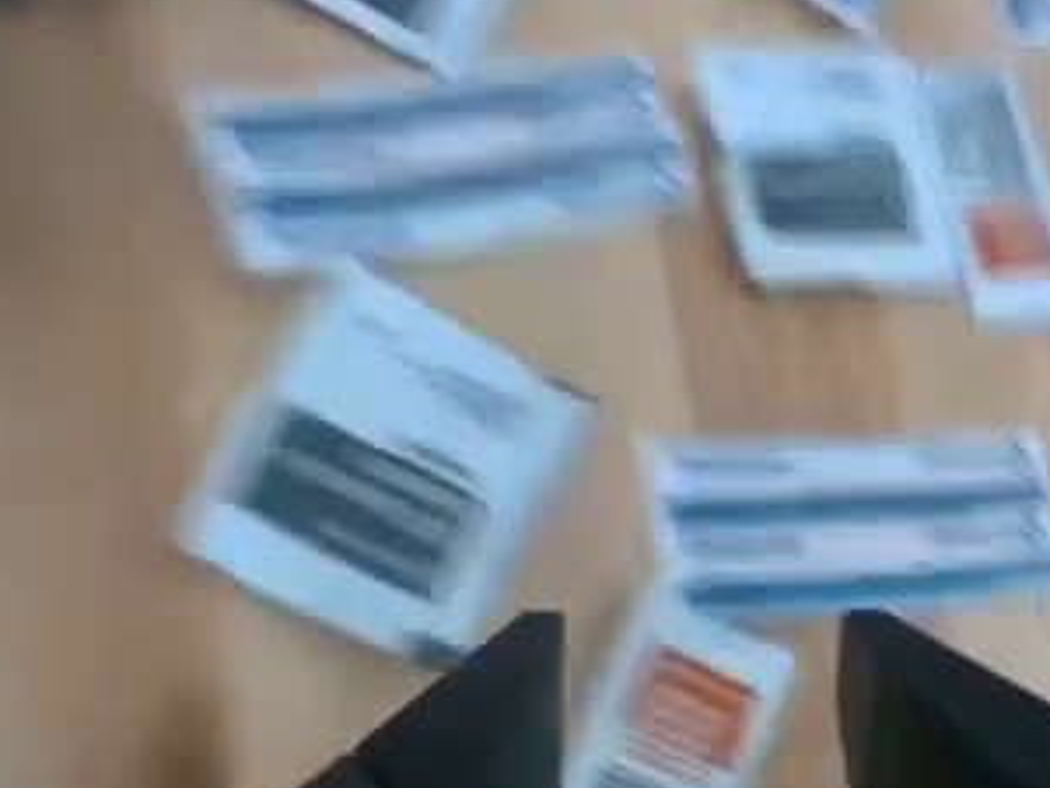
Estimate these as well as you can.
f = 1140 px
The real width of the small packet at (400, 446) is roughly 0.050 meters.
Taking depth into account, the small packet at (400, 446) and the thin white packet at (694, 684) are 0.065 meters apart.
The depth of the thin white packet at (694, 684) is 0.198 meters.
